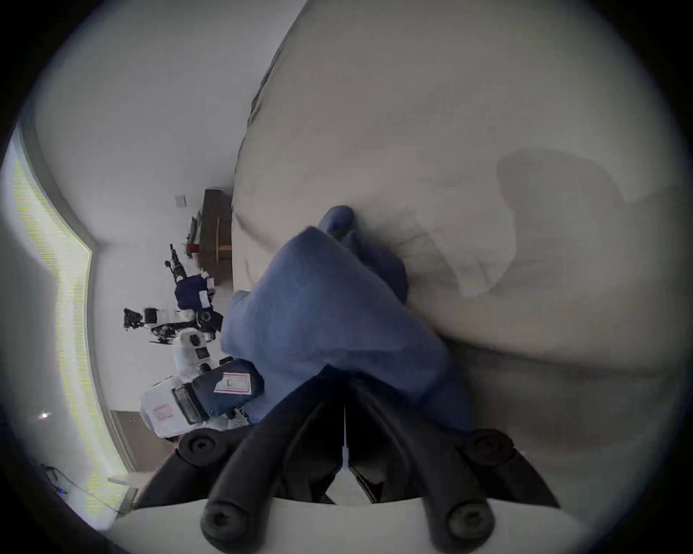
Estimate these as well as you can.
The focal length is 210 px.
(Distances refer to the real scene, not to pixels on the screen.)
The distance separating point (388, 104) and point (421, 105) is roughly 26 mm.
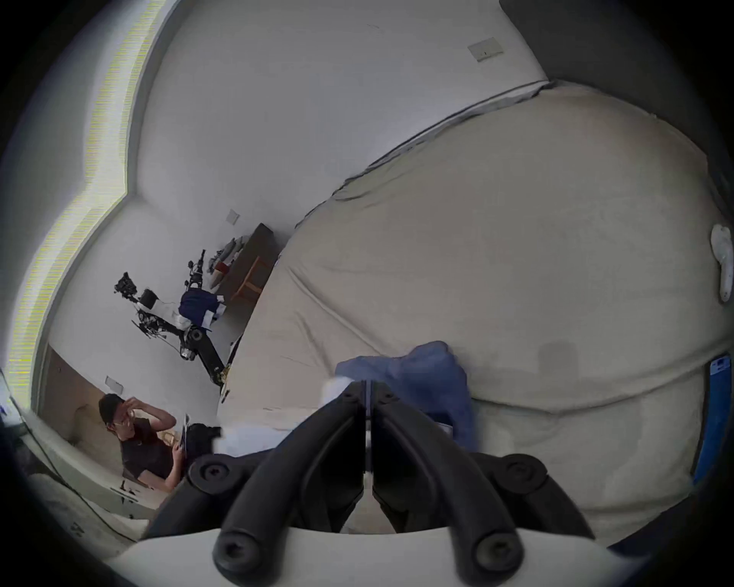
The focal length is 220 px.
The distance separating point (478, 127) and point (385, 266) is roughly 684 mm.
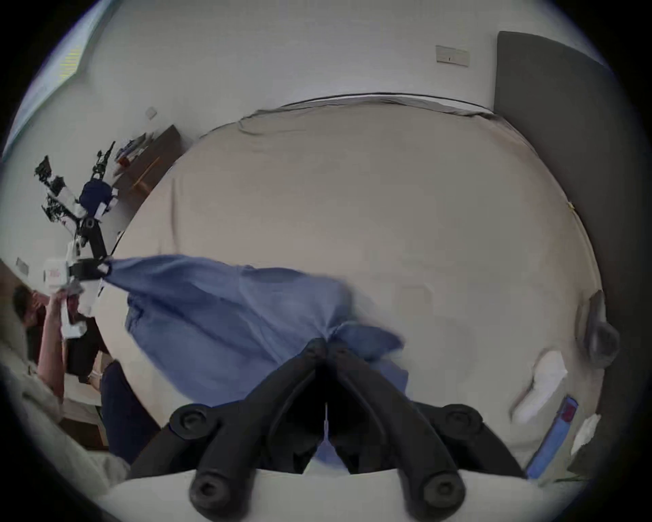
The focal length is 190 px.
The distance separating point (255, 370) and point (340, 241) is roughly 250 mm.
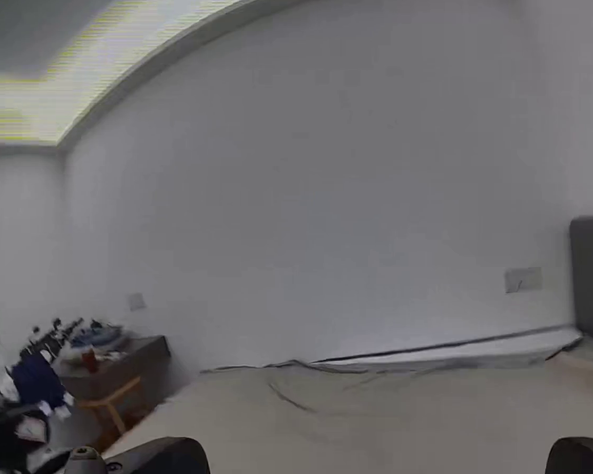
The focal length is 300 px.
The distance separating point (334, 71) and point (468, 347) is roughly 1379 mm.
